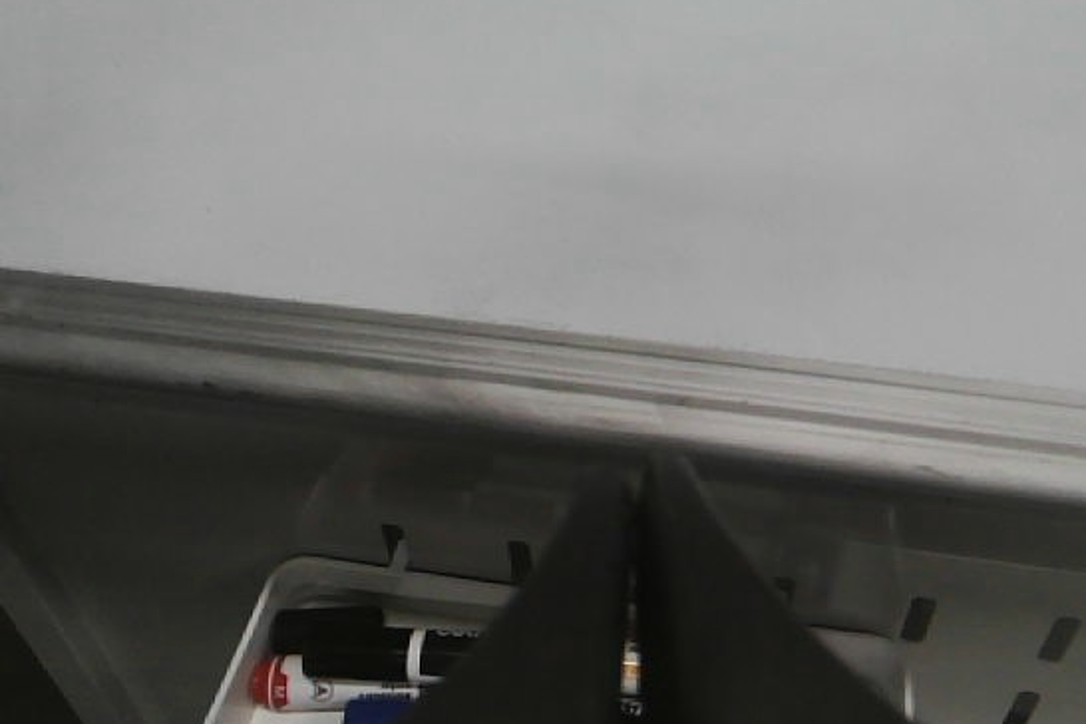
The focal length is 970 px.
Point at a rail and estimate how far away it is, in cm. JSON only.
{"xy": [794, 392], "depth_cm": 19.0}
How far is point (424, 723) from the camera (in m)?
0.07
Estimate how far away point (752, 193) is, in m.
0.19
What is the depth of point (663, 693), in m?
0.08
